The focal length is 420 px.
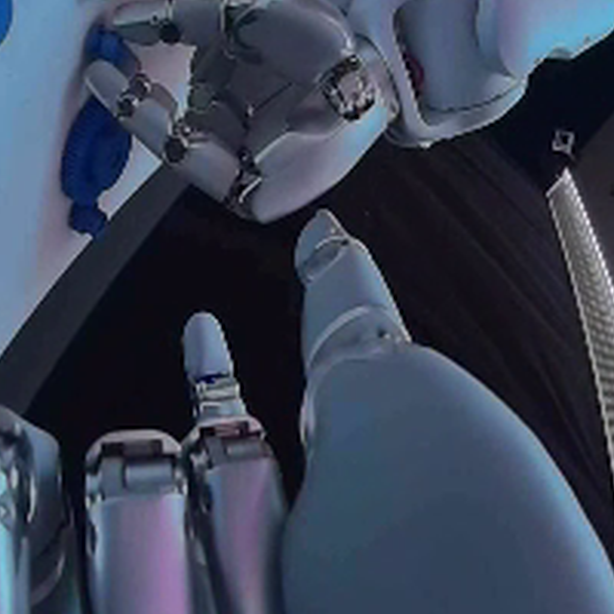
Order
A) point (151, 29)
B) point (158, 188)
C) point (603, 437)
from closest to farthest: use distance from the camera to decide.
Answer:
point (151, 29) → point (158, 188) → point (603, 437)

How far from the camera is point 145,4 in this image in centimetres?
18.8

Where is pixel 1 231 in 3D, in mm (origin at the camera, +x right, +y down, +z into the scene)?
(-159, -38, 185)

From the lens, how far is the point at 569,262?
8.194ft

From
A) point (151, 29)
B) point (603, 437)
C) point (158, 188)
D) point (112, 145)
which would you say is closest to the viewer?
point (151, 29)

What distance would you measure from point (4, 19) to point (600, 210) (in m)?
3.047

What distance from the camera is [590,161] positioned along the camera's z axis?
99.80 inches

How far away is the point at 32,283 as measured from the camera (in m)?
0.238

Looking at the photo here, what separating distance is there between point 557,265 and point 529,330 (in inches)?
36.64

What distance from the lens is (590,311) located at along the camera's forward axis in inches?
86.02

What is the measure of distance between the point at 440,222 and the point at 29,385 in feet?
5.266

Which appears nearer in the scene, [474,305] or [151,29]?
[151,29]

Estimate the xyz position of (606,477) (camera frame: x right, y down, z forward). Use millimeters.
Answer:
(1410, 585, 1549)

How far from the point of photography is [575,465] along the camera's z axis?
1.427 meters

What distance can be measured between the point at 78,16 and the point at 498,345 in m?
1.563

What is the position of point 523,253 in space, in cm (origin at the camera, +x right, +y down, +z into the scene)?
(115.4, -26.5, 205.2)

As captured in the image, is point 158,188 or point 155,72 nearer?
point 155,72

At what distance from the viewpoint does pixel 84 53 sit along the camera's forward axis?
0.191 meters

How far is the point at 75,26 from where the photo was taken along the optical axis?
0.173 meters

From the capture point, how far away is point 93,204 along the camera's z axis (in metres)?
0.252

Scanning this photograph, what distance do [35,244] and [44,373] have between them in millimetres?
131

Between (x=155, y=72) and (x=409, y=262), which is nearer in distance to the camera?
(x=155, y=72)

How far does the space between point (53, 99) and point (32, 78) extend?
24mm
